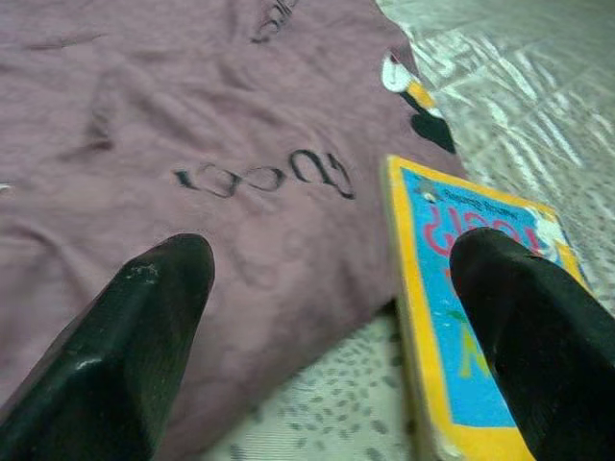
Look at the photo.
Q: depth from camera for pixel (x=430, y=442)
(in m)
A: approx. 0.175 m
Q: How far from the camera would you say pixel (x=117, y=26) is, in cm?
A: approx. 31.4 cm
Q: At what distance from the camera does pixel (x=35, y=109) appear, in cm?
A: approx. 22.3 cm
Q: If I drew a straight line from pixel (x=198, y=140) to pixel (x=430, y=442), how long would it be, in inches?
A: approx. 7.1 in
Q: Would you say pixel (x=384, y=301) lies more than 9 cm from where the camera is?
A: yes
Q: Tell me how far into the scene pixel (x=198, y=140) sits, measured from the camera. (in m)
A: approx. 0.197 m
